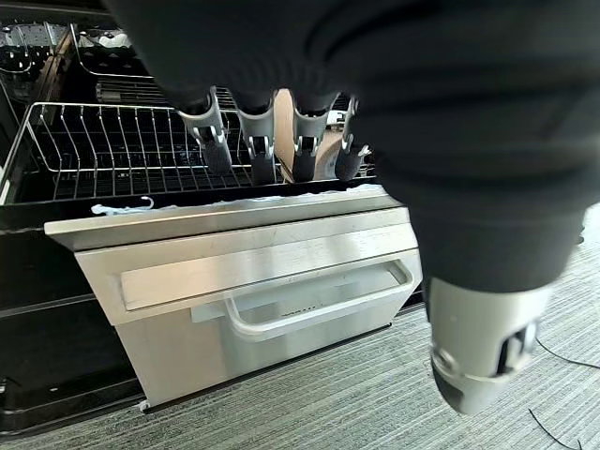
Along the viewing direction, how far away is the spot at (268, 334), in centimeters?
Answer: roughly 18.8 cm
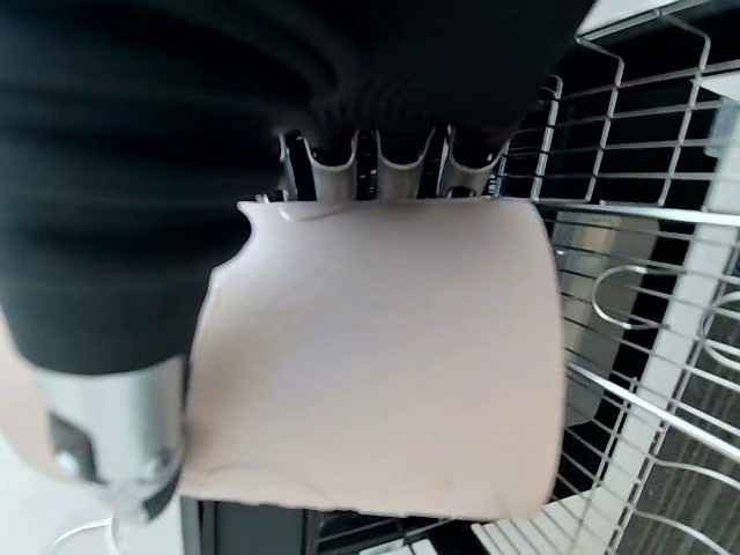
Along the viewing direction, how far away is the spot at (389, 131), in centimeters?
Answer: roughly 8.3 cm
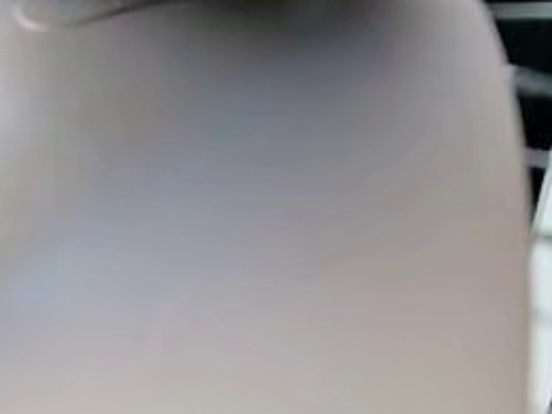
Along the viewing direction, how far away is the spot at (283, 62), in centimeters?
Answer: roughly 9.1 cm
